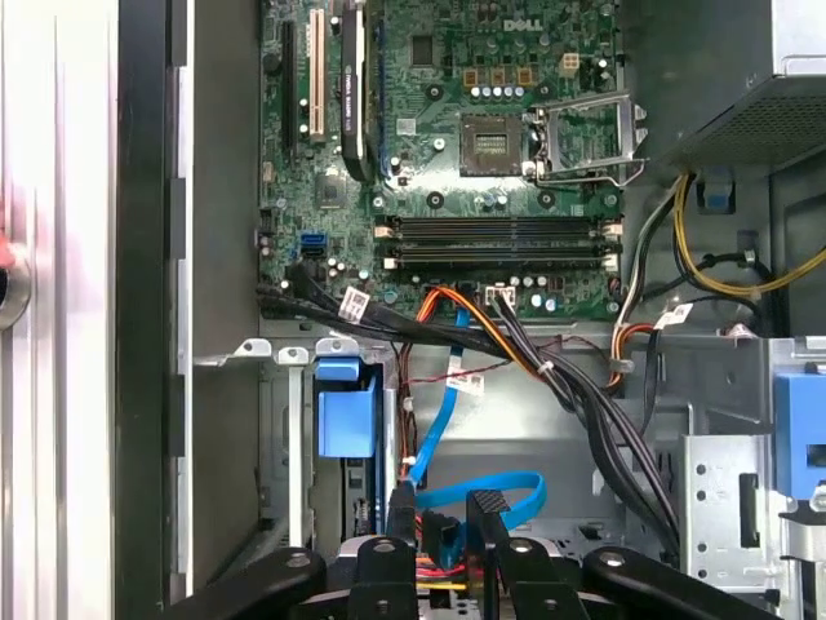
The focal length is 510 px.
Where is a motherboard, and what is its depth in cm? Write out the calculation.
Pixel: (443, 145)
Endpoints: (262, 154), (627, 161)
Span in pixels = sqrt((627 - 262)**2 + (161 - 154)**2) = 365 px
Physical span ~ 24.0 cm
Depth = focal length * physical span / span in pixels = 510 * 24.0 / 365 = 33.5 cm
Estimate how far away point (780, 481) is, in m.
0.193
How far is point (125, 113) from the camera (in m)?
0.193
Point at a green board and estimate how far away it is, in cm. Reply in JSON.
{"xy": [454, 63], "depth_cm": 35.0}
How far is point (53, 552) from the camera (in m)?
0.368
